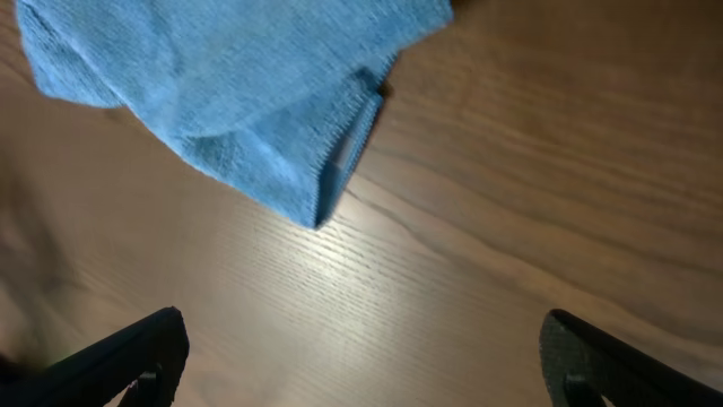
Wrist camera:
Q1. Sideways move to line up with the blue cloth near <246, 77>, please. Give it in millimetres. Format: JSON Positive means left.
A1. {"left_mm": 67}

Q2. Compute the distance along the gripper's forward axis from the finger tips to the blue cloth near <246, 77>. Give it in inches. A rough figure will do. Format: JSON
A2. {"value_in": 6}

